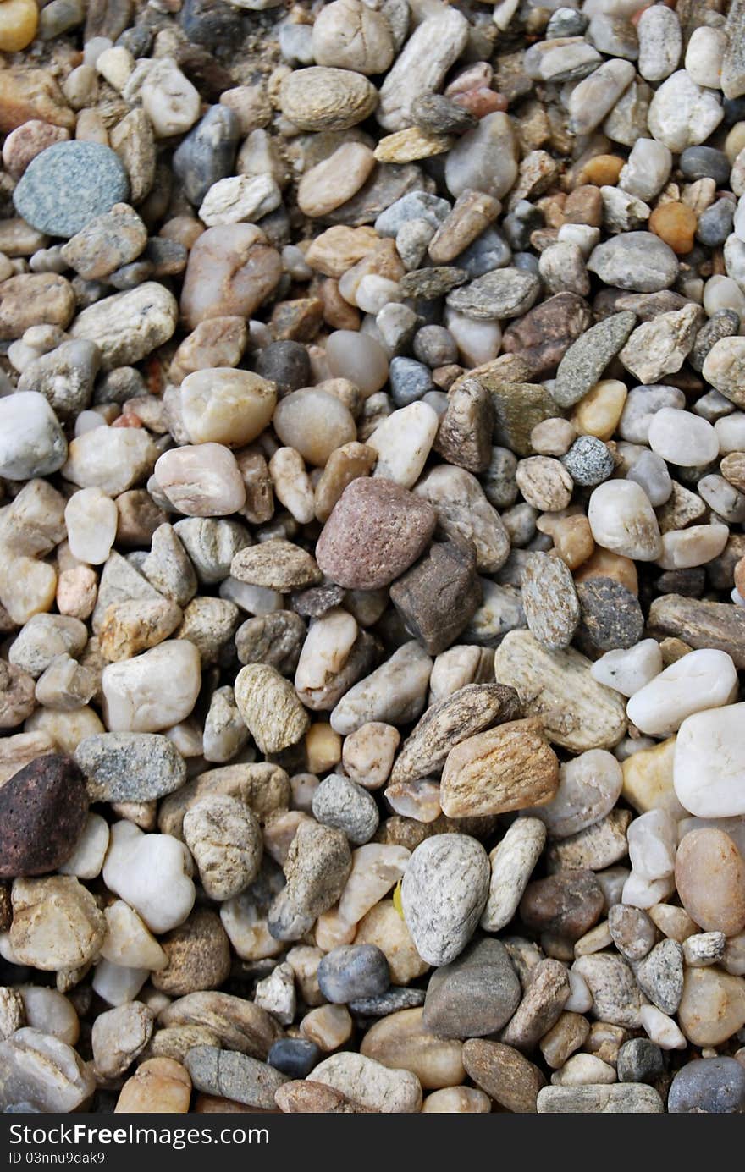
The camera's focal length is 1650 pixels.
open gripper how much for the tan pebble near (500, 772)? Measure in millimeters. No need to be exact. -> Roughly 19 millimetres
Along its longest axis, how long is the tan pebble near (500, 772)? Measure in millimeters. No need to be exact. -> Roughly 27 millimetres
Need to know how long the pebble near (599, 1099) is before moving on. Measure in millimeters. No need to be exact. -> Roughly 26 millimetres
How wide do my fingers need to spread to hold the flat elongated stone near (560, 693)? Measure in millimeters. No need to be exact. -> Roughly 18 millimetres
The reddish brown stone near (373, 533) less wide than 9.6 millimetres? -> No
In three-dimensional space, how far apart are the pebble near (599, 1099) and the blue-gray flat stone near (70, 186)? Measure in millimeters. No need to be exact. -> Roughly 282 millimetres
